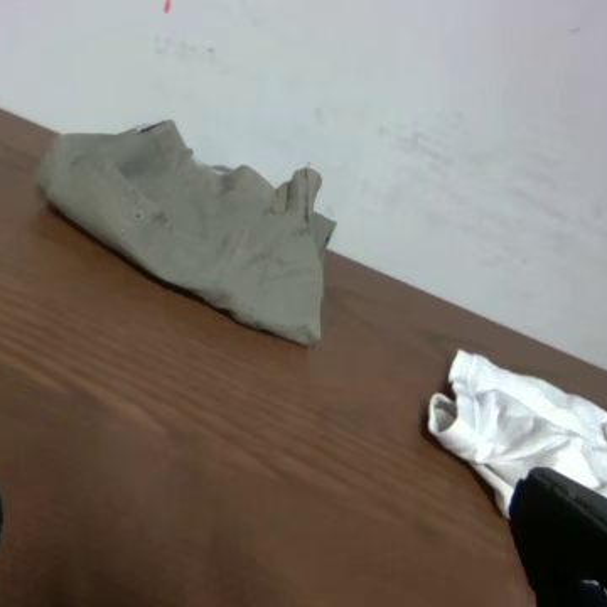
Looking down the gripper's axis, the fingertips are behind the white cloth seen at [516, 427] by 266mm.
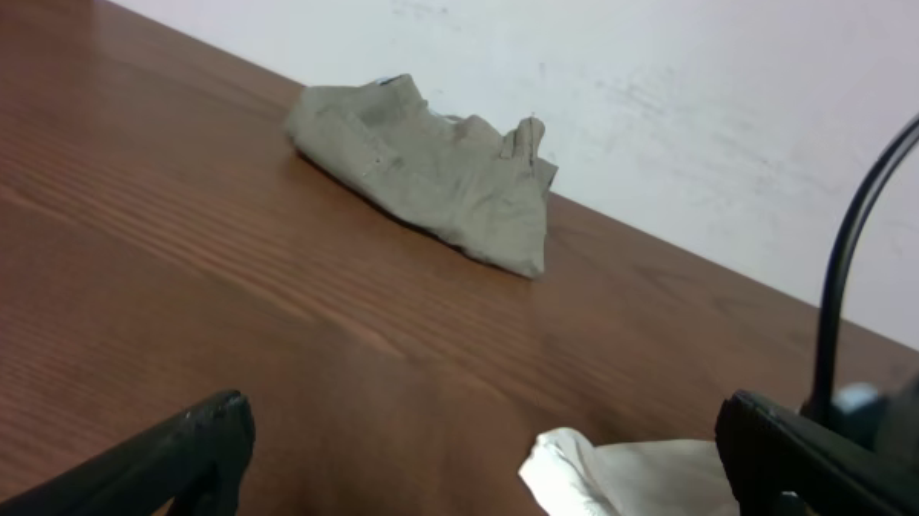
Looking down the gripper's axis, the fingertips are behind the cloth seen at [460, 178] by 370mm.
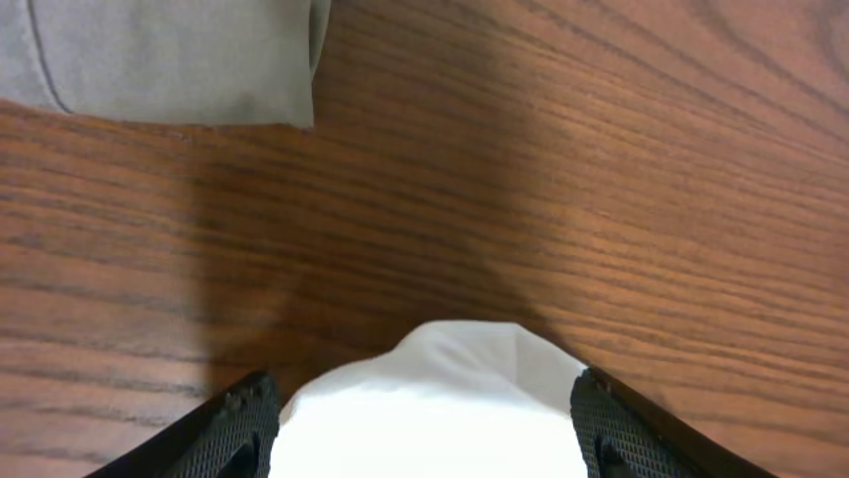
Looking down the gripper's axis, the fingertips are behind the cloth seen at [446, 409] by 28mm.
